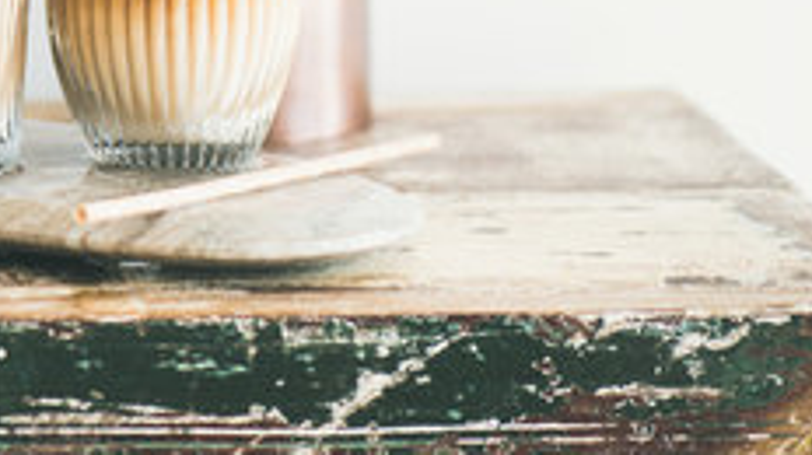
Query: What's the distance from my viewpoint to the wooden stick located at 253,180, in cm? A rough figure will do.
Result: 105cm
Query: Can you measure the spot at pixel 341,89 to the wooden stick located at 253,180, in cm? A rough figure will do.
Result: 13cm
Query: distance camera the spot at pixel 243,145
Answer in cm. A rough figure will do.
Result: 108cm
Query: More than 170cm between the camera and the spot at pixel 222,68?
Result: Nope
